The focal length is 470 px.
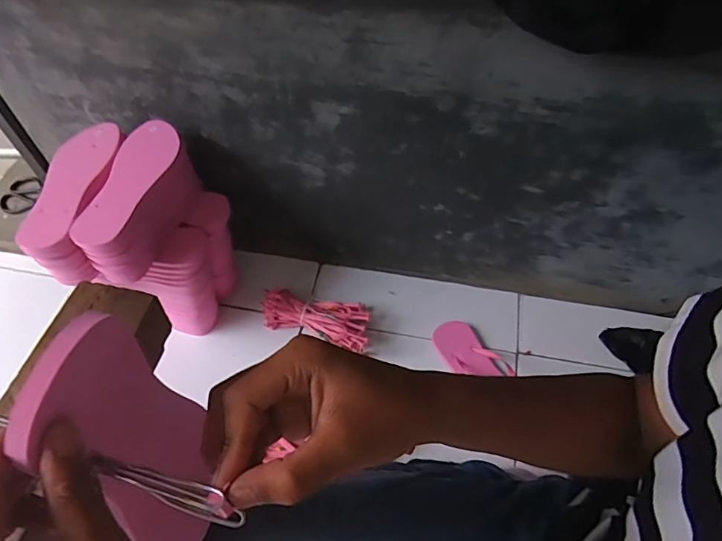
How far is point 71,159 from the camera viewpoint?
0.713 meters

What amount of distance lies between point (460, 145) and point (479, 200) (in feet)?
0.363

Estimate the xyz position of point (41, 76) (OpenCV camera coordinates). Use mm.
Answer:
(-523, -317, 743)

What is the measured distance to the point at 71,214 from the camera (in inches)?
25.32

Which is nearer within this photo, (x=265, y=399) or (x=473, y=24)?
(x=265, y=399)

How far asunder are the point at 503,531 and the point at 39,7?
861 mm

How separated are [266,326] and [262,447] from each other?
629 mm

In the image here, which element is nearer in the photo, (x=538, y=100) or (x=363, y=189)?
(x=538, y=100)

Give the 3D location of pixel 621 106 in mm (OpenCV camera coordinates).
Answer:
(311, -196, 589)

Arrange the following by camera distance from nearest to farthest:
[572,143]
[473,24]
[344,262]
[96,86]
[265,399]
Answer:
[265,399] < [473,24] < [572,143] < [96,86] < [344,262]

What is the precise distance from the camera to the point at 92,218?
64.3 cm

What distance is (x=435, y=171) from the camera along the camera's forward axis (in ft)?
2.440

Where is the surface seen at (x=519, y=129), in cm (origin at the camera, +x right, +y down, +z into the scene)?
(21.1, -18.9, 65.0)

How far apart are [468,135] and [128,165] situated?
0.508 metres

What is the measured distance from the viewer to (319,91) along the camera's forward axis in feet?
2.206

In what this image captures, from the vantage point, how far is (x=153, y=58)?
68.4 centimetres

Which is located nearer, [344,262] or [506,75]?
[506,75]

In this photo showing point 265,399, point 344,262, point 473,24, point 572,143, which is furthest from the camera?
point 344,262

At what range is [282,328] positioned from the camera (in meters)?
0.892

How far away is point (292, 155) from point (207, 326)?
356mm

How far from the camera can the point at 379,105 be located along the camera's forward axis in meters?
0.669

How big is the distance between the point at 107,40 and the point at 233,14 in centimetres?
21.5

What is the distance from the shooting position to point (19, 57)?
2.354ft
